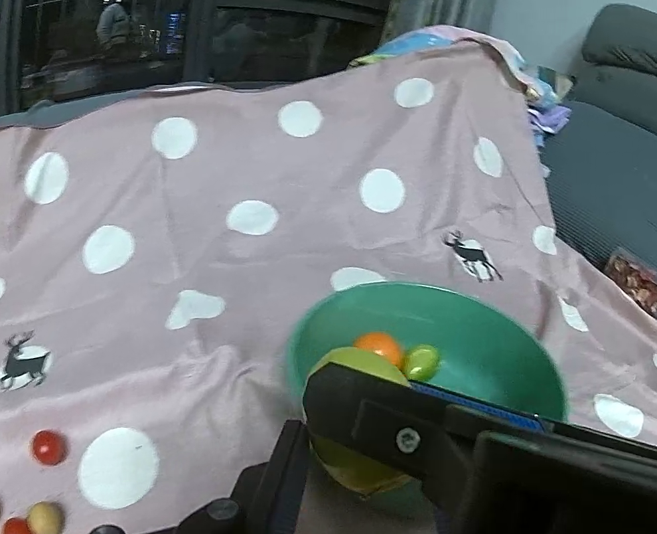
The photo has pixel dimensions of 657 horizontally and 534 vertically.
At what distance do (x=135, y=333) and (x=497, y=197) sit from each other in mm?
551

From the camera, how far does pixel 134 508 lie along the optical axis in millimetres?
222

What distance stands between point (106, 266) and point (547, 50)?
1.36 meters

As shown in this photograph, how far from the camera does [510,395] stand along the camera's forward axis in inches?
12.34

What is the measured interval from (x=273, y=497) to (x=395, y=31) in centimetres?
134.4

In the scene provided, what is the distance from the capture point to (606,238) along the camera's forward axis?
0.59 m

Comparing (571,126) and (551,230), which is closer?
(551,230)

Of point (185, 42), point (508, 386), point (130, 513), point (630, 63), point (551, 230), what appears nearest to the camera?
point (130, 513)

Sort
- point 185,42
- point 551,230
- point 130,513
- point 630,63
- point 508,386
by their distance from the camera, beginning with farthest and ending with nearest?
point 185,42 > point 630,63 > point 551,230 > point 508,386 > point 130,513

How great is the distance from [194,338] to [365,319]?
14.8 cm

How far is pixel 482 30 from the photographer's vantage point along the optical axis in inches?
45.83

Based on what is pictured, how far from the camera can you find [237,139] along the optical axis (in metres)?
0.59

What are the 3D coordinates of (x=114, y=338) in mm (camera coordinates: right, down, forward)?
(-215, 62, 362)

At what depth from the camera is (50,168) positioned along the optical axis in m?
0.47

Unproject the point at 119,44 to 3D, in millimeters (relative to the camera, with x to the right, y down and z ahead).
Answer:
(-636, -688, 978)

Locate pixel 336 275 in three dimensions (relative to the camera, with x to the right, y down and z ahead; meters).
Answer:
(0.010, 0.010, 0.496)

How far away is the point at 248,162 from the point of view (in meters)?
0.59

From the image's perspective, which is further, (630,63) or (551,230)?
(630,63)

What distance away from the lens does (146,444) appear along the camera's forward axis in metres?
0.27

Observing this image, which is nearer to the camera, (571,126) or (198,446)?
(198,446)

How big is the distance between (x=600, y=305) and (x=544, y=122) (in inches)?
16.46

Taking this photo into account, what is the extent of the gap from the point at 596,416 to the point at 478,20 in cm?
128.8

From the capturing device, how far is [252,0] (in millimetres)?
1033
